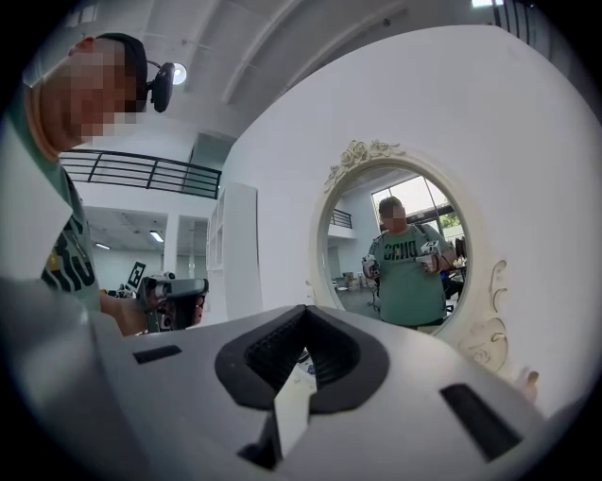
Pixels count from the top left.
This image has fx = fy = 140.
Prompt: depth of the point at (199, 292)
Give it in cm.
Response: About 23.2 cm from the camera.

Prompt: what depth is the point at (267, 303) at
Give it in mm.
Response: Somewhere near 881 mm.

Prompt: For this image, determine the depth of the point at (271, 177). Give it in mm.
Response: It's about 939 mm away.

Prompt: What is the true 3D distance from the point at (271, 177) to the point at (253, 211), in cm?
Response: It comes to 31.2 cm.

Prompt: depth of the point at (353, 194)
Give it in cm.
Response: The camera is 50.1 cm from the point at (353, 194).

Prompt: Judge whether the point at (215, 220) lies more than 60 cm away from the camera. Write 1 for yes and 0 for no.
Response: 1

